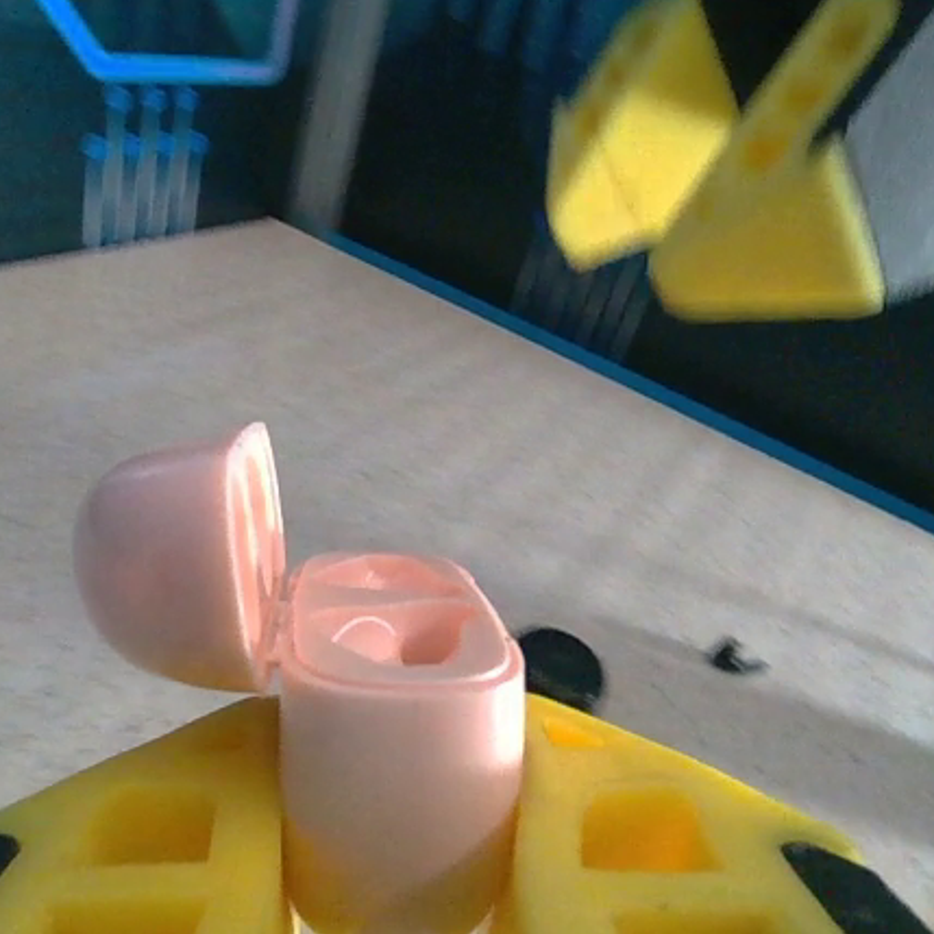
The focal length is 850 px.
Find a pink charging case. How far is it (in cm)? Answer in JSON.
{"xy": [355, 802], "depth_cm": 6.1}
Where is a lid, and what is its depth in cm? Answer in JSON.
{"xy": [181, 541], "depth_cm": 6.5}
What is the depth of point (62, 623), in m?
0.37
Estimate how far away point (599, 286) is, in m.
0.79
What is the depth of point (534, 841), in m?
0.06
